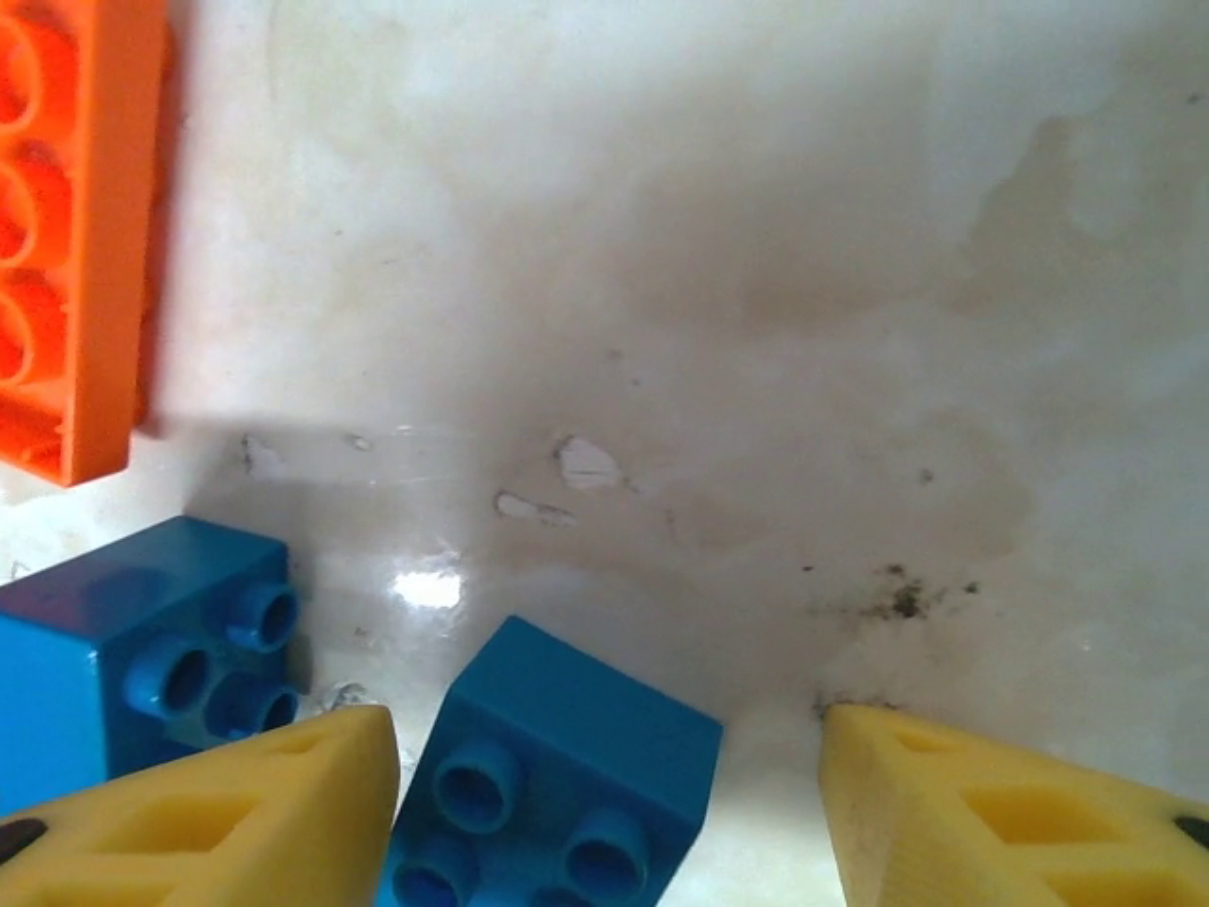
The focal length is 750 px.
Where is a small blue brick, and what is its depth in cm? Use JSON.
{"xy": [558, 775], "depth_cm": 8.4}
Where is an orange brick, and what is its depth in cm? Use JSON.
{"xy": [67, 227], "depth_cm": 9.3}
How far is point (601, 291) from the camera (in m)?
0.087
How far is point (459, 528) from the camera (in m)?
0.099
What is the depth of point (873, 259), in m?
0.078
